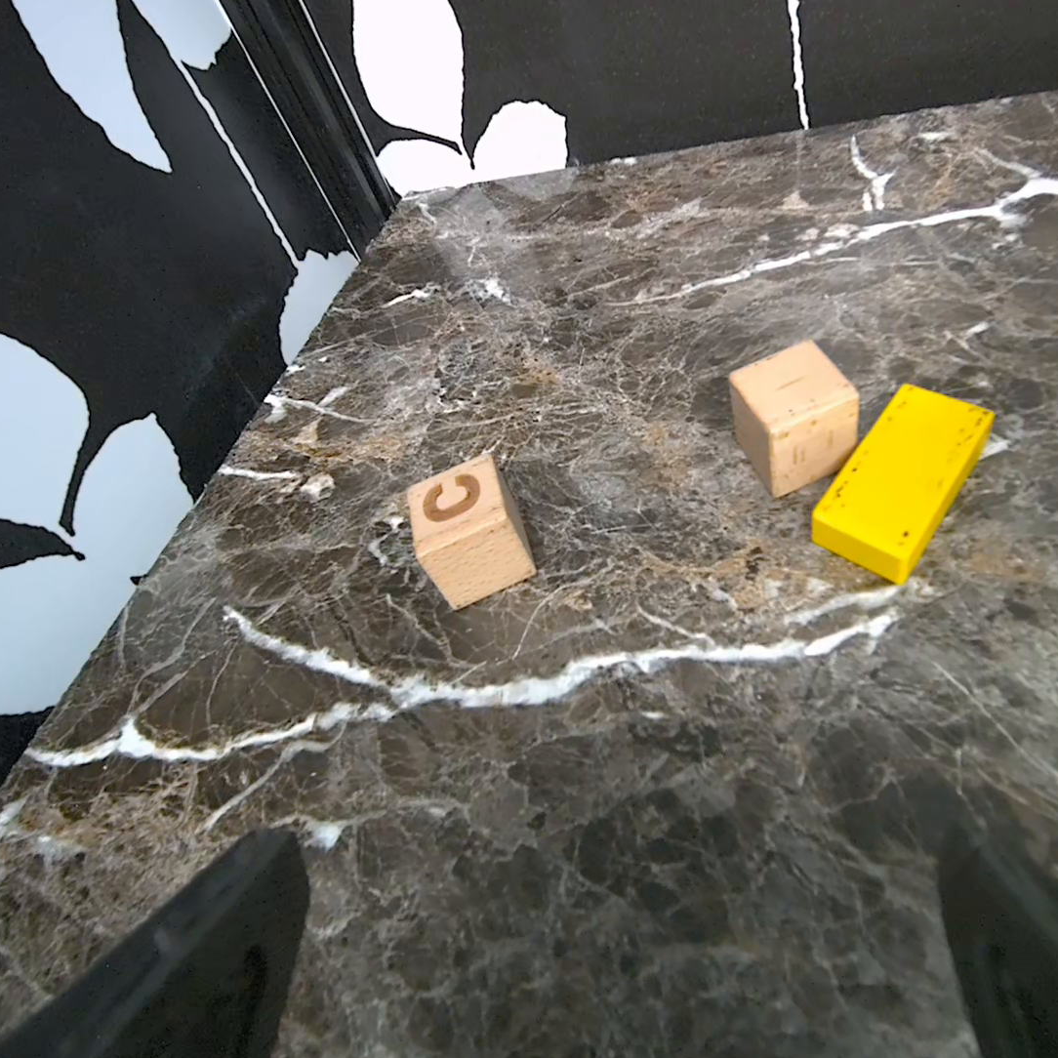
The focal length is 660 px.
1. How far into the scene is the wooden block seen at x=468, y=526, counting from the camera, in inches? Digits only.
8
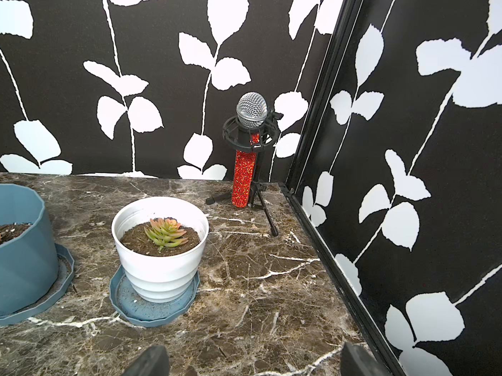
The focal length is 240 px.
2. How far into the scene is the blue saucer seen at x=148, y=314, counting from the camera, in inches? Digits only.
14
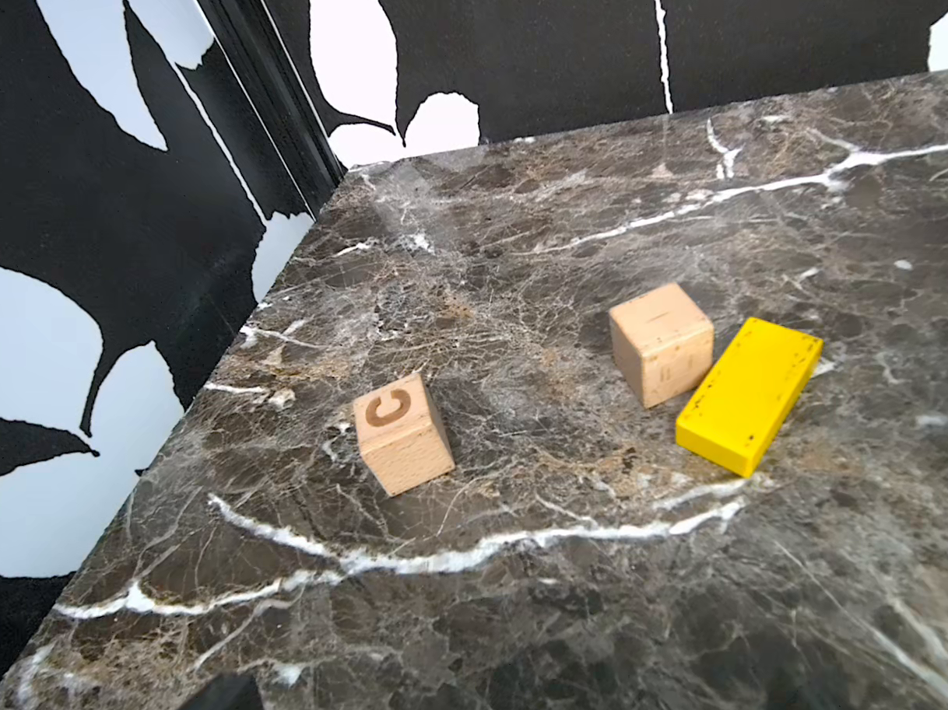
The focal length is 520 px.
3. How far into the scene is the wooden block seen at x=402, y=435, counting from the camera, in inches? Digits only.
8
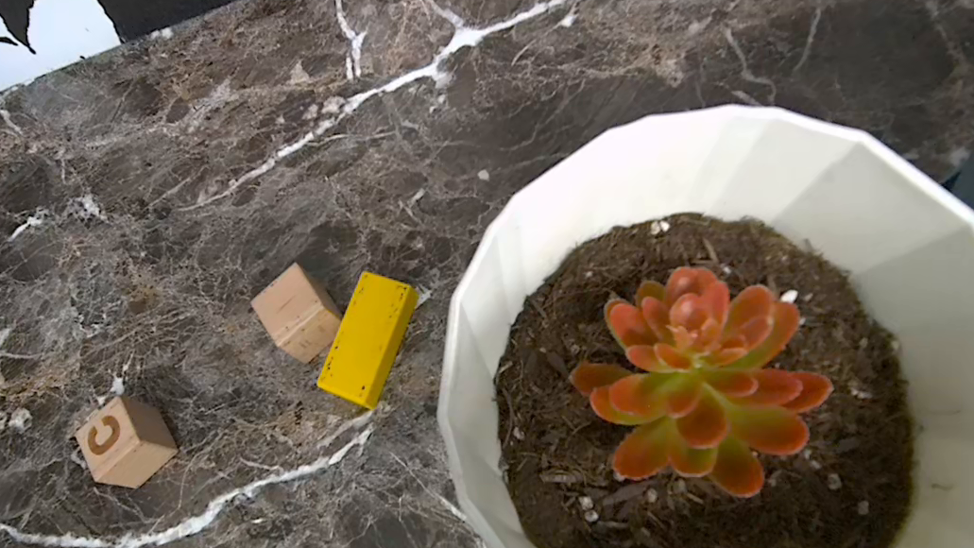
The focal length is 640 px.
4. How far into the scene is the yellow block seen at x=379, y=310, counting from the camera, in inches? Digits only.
12
